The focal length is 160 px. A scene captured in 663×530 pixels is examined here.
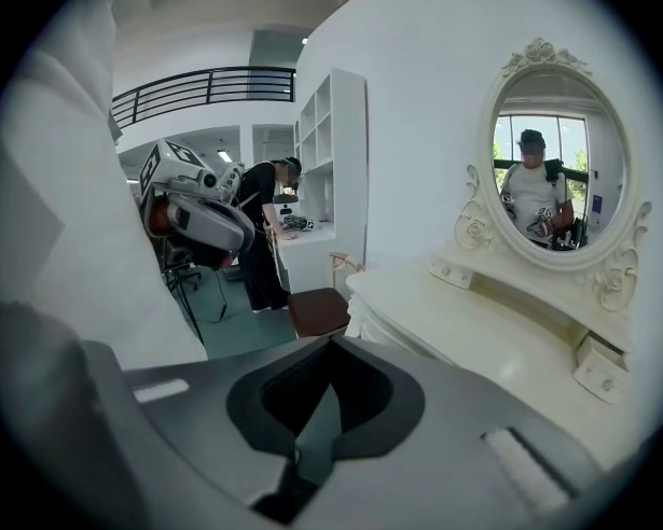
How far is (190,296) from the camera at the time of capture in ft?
5.455

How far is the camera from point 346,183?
0.978 meters

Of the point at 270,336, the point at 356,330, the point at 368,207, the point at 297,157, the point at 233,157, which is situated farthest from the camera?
the point at 233,157

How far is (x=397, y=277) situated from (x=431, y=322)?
23.3cm

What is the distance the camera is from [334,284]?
1160 millimetres

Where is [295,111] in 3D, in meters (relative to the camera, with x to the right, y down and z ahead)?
(-0.608, -2.586, 2.086)

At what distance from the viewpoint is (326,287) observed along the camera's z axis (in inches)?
46.56

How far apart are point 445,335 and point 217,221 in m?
0.458

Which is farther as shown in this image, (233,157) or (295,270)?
(233,157)

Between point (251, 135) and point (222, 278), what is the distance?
2275 mm

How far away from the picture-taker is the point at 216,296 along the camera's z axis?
5.525ft

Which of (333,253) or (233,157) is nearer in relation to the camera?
(333,253)

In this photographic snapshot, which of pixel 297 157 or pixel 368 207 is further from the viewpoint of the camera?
pixel 297 157

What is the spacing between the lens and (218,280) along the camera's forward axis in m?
1.999

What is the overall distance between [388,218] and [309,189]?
3.076ft

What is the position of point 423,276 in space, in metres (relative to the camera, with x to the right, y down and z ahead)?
(0.341, 0.043, 0.559)

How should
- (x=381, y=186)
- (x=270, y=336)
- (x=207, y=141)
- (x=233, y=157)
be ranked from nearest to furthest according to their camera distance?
1. (x=381, y=186)
2. (x=270, y=336)
3. (x=207, y=141)
4. (x=233, y=157)

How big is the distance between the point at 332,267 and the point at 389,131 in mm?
917

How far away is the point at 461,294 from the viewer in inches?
17.19

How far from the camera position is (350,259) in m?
0.970

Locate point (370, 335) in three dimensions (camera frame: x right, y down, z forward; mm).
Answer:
(121, 222, 482)

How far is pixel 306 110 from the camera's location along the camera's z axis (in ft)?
3.652

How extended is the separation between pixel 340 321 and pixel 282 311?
2.735 ft
